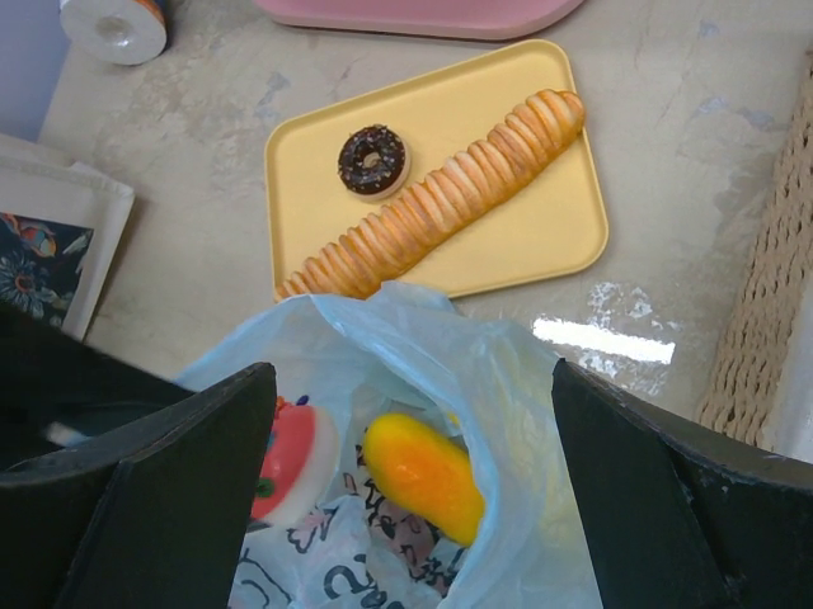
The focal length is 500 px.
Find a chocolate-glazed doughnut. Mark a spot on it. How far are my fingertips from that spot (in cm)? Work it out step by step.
Where the fingertips would meet: pixel (411, 372), depth ~ 14.9 cm
Chocolate-glazed doughnut: pixel (374, 159), depth ~ 45.9 cm
Forward = object depth - fingertip depth = 45.9 - 14.9 = 31.0 cm
Right of the fingertips ~ -3.8 cm
Down from the fingertips ~ -15.9 cm
Straight-line distance = sqrt(forward**2 + right**2 + down**2) = sqrt(31.0**2 + (-3.8)**2 + (-15.9)**2) = 35.0 cm
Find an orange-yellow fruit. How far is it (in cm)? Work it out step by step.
Location: (419, 468)
Edges: (405, 508), (448, 441)
Span in the image = sqrt((448 - 405)**2 + (508 - 441)**2) = 80 px
Physical span ~ 5.9 cm
Depth = focal length * physical span / span in the image = 500 * 5.9 / 80 = 36.9 cm
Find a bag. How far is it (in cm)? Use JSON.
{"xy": [396, 349], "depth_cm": 25.3}
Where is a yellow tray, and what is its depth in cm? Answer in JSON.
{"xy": [546, 234], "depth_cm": 41.9}
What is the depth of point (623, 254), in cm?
40.1
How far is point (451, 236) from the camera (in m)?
0.444
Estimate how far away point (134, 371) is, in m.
0.181
